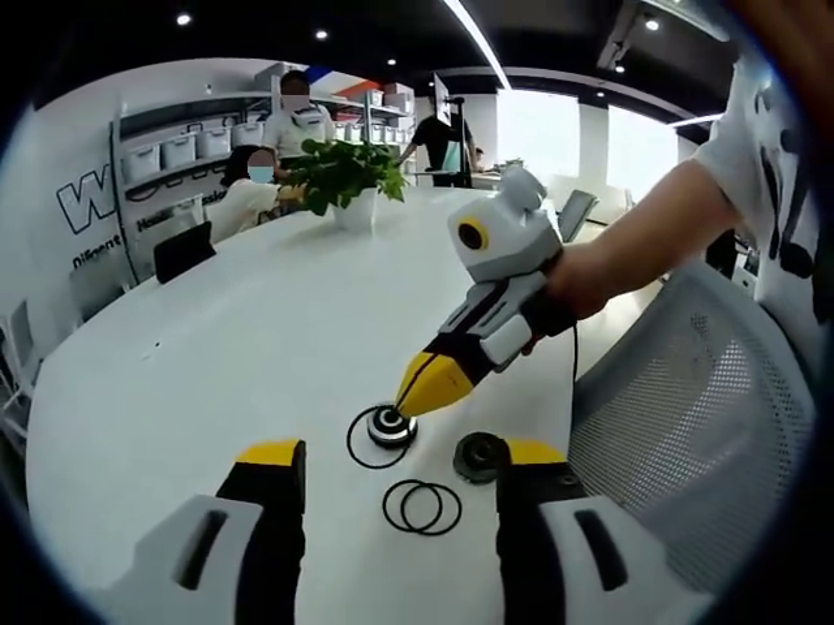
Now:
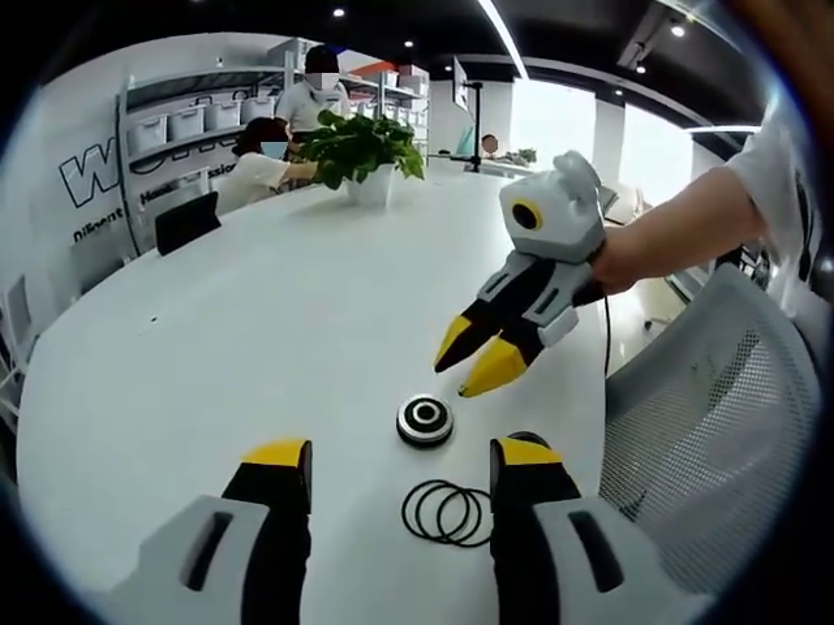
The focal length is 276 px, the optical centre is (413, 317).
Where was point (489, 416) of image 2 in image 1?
[455, 419]
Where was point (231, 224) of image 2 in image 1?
[225, 252]
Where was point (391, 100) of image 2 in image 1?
[378, 120]
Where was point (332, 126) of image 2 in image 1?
[316, 154]
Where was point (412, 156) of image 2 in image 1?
[393, 179]
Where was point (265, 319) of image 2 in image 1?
[257, 342]
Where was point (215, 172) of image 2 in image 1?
[209, 199]
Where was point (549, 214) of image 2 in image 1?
[495, 232]
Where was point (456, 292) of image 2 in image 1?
[431, 308]
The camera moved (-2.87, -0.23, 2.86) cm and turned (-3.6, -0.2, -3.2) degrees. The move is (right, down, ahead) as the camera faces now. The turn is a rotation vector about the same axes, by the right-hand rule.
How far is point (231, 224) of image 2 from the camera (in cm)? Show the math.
Same point in image 1: (225, 252)
Lens distortion: too large to triangulate
Depth by eye ≈ 70.2 cm
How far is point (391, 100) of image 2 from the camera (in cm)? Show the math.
Same point in image 1: (378, 120)
Lens distortion: too large to triangulate
Depth by eye ≈ 309.9 cm
